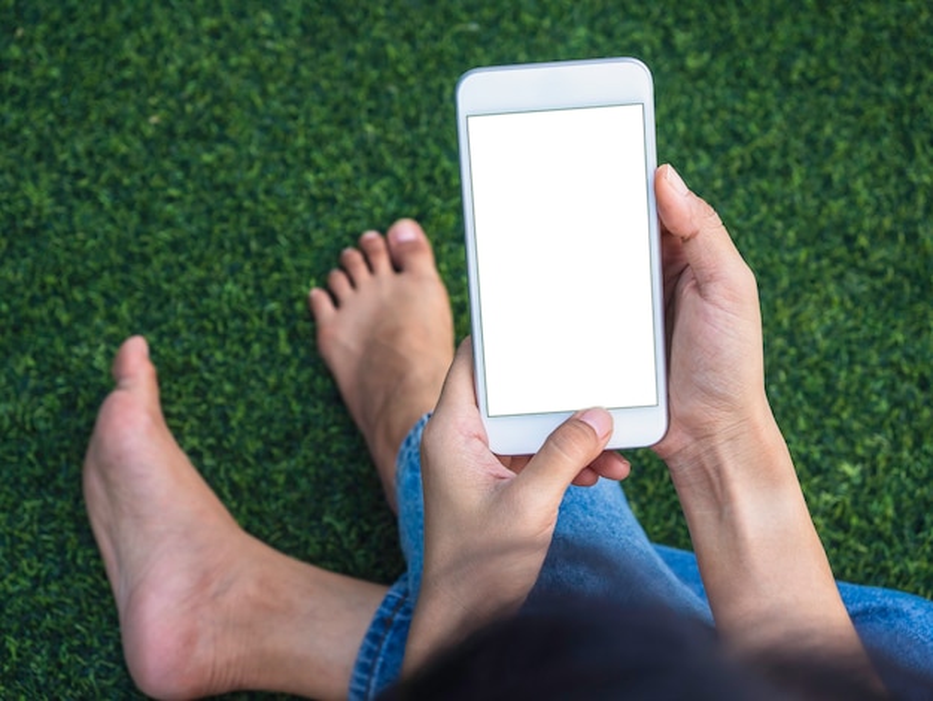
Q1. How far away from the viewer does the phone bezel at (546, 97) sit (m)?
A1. 0.554m

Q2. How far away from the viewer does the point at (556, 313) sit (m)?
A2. 0.569m

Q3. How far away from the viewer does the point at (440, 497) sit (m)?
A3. 0.549m

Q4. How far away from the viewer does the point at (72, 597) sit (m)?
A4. 0.717m

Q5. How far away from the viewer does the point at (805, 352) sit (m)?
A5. 0.741m

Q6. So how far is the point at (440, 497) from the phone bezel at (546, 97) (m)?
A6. 0.159m

